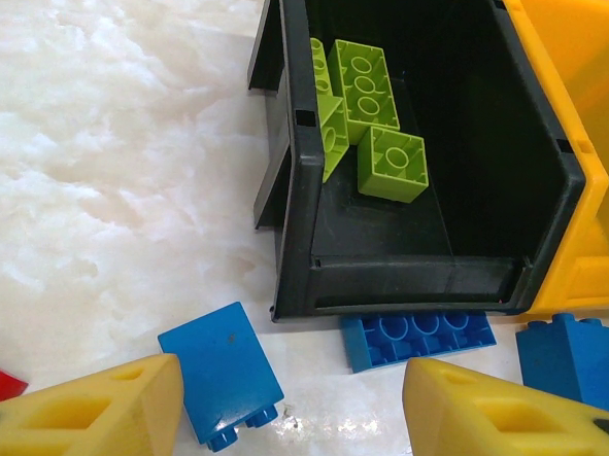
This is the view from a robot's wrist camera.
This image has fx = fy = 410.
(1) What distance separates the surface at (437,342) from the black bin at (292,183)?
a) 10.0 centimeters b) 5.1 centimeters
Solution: a
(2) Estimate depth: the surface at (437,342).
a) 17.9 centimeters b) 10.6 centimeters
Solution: a
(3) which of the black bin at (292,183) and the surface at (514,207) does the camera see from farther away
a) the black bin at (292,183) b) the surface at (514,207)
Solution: b
